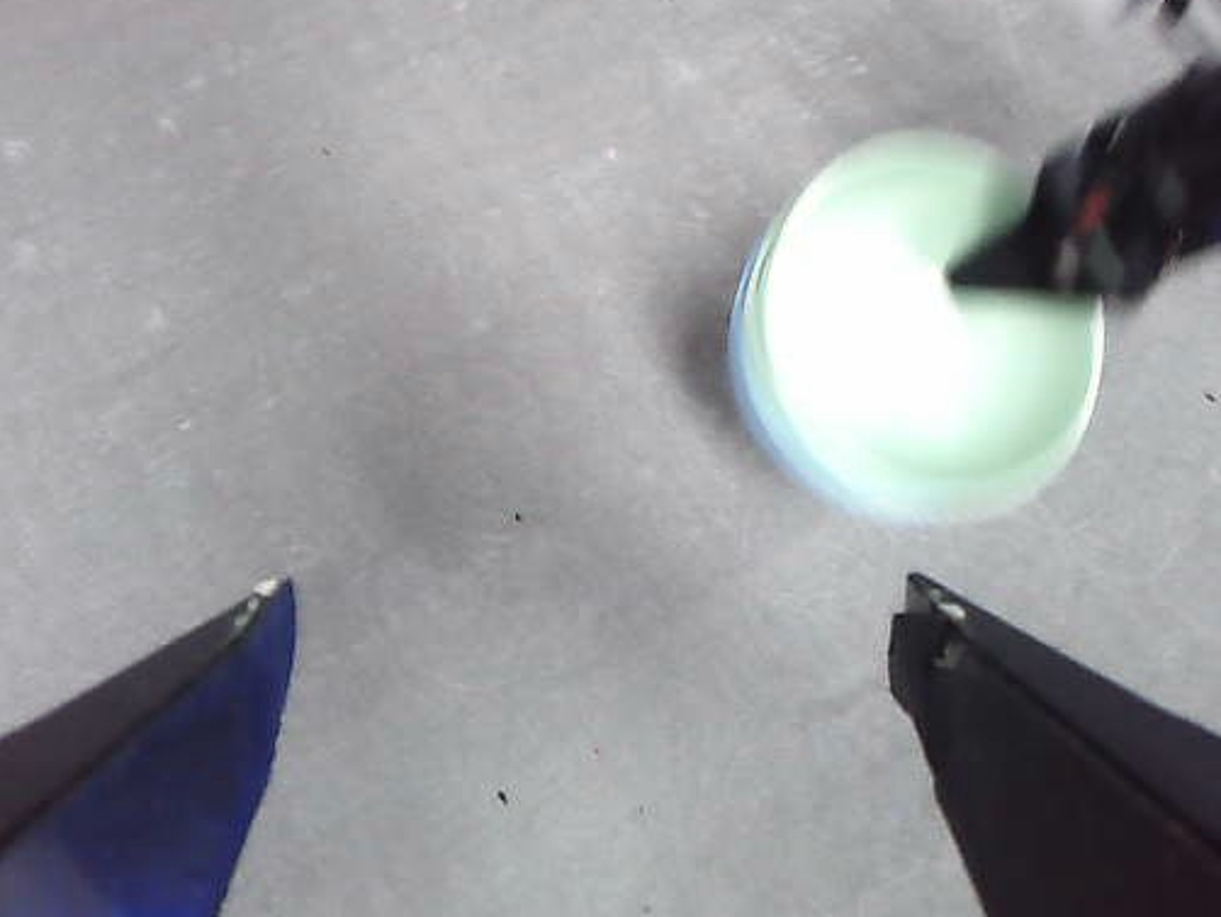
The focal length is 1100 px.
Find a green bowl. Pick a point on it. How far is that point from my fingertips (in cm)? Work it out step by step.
Where the fingertips would meet: at (595, 616), depth: about 13.3 cm
Green bowl: at (915, 397), depth: about 44.3 cm
Ahead = object depth - fingertip depth = 44.3 - 13.3 = 31.0 cm
Right of the fingertips: about 12.8 cm
Down from the fingertips: about -2.5 cm
Straight-line distance = sqrt(ahead^2 + right^2 + down^2) = sqrt(31.0^2 + 12.8^2 + (-2.5)^2) = 33.6 cm
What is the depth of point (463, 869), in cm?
44.4
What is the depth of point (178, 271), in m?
0.576
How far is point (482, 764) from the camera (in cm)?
46.3
